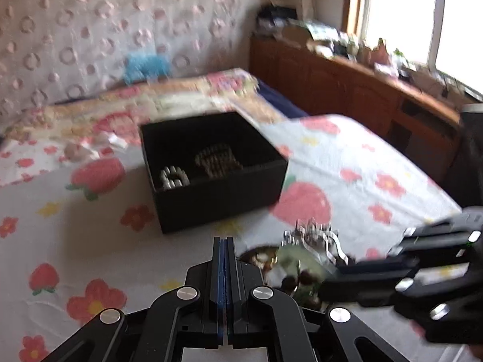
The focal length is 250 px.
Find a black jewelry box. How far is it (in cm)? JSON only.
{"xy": [169, 143], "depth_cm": 29.4}
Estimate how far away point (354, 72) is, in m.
1.211
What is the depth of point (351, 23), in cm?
145.6
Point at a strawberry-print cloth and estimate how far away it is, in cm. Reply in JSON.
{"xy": [94, 242], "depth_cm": 20.8}
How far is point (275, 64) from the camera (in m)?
1.835
